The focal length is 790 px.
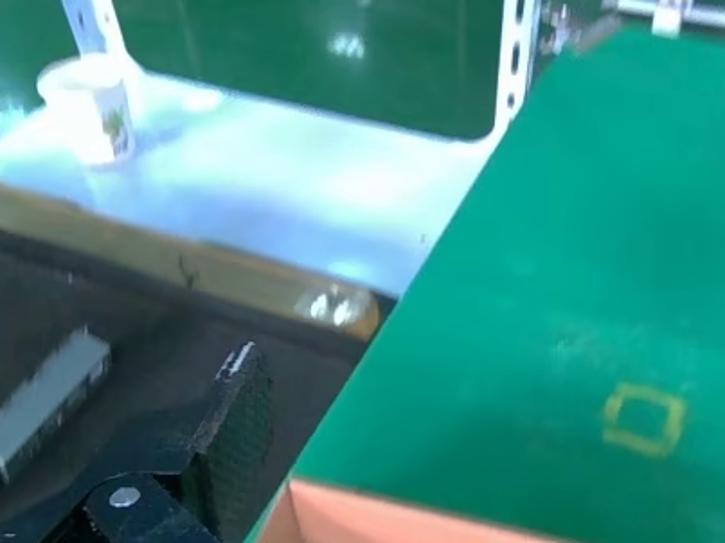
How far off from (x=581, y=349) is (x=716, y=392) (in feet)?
0.252

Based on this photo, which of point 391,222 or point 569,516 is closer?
point 569,516

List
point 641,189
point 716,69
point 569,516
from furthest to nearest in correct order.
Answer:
1. point 716,69
2. point 641,189
3. point 569,516

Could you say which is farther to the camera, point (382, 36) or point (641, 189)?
point (382, 36)

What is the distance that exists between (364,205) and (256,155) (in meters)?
0.136

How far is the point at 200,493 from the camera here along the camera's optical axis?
12.1cm

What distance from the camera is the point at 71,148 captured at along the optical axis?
82.1 centimetres

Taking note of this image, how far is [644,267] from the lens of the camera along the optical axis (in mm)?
471

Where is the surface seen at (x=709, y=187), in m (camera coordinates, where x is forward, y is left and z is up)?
(0.523, -0.243, 0.060)

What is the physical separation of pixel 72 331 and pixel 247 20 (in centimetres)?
208.8

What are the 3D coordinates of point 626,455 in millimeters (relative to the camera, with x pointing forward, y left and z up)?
(373, -132, -92)

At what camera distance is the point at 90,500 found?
4.33 inches

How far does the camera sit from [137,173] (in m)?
0.787

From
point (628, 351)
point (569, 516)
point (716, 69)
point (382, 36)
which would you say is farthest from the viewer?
point (382, 36)

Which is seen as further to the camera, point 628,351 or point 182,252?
point 182,252

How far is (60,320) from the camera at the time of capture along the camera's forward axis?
607 mm

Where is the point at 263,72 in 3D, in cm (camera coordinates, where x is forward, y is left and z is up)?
(228.2, 26.2, 54.7)

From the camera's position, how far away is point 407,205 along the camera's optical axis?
2.363ft

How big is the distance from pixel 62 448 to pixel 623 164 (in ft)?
1.387

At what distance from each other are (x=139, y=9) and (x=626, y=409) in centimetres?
251.7

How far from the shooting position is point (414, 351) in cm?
43.8

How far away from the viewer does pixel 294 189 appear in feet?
2.462

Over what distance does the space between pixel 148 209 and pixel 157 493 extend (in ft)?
2.159
